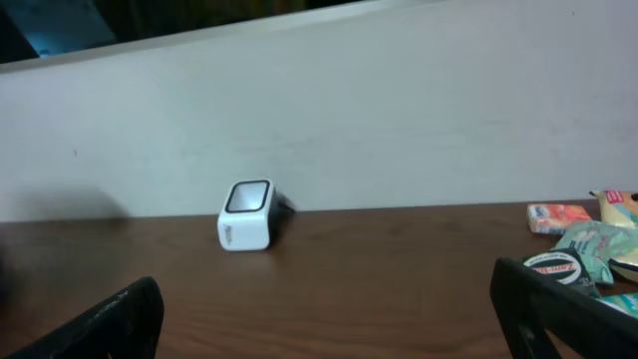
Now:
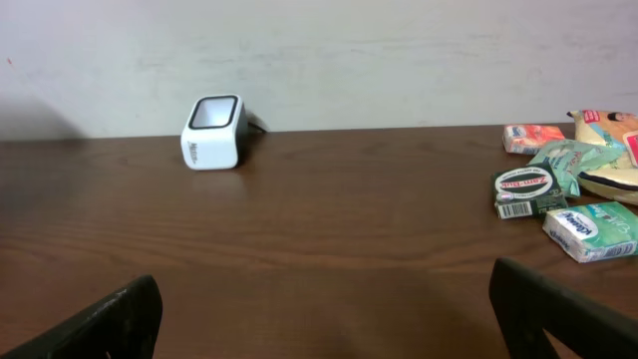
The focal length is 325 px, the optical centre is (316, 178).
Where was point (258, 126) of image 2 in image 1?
[288, 206]
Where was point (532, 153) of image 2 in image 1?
[559, 233]
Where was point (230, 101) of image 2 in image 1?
[263, 185]
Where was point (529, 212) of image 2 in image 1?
hidden
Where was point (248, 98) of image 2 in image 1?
[279, 180]
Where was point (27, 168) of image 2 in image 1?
[78, 246]
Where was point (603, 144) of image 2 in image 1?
[631, 225]
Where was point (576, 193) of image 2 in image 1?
[609, 281]
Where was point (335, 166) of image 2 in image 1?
[362, 247]
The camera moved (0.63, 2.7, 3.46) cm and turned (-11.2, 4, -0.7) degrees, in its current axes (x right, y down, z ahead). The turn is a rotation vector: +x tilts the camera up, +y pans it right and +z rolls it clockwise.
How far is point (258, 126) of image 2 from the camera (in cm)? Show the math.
Same point in image 1: (288, 206)
Lens distortion: small
Without the rotation = (288, 206) rotated by (11.2, -4, 0.7) degrees = (265, 142)
Shift in y = 142 - 126 = 16 px
Pixels from centre = 142 - 178 = -36 px
Depth = (focal length · move down - pixels from centre · move ahead) / shift = (325 · 2.7 - (-36) · 3.46) / 16 = (877.5 - (-124.56)) / 16 = 1002.06 / 16 = 62.6 cm
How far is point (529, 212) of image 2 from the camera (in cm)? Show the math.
Same point in image 1: hidden, so can't triangulate
Depth ≈ 34.9 cm
